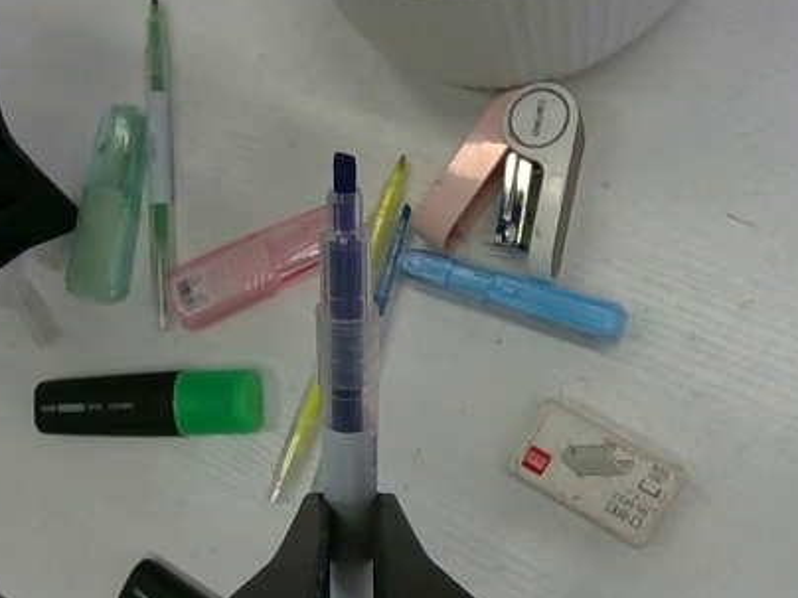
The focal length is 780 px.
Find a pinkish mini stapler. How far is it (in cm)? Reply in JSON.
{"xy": [516, 178], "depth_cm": 27.1}
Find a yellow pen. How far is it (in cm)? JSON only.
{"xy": [301, 429], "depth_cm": 31.3}
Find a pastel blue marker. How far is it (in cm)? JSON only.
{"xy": [516, 297], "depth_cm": 27.1}
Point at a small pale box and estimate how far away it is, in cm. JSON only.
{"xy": [601, 474], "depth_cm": 26.8}
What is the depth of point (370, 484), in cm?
13.6
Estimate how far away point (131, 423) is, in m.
0.323
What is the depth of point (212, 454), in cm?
32.6
